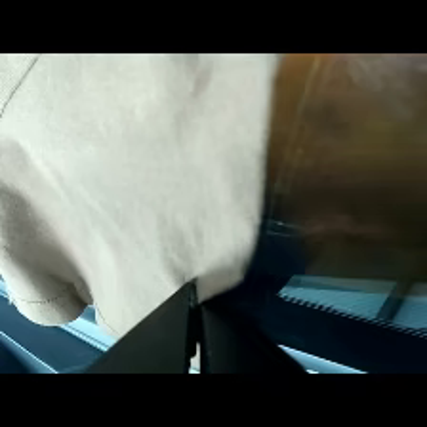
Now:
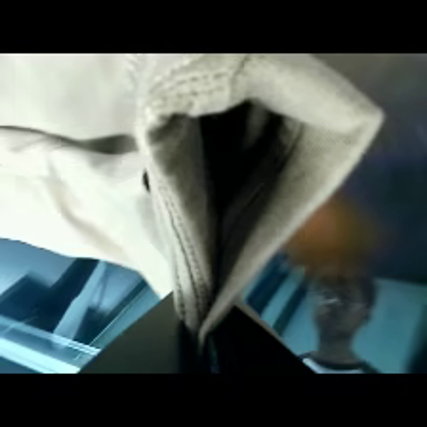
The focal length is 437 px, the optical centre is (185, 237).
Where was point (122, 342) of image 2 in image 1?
on the gripper
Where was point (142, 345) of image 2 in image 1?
on the gripper
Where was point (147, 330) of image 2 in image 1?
on the gripper
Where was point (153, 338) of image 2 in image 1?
on the gripper
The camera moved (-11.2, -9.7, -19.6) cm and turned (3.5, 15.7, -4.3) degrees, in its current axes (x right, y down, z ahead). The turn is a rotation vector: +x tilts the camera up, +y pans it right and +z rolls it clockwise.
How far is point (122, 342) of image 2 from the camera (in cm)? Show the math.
In image 1: it moves with the camera, so can't triangulate
Depth by eye ≈ 11.5 cm
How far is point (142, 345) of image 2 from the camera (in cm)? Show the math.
In image 1: it moves with the camera, so can't triangulate
Depth by eye ≈ 11.1 cm
